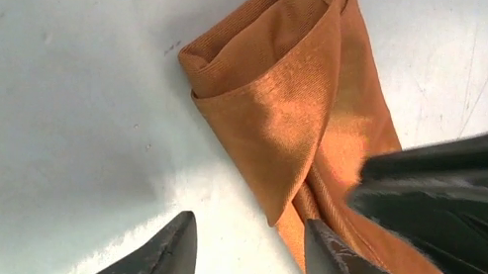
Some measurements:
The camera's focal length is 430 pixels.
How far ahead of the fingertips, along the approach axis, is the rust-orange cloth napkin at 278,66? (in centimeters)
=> 3 centimeters.
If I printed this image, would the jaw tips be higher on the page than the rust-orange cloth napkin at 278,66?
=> No.
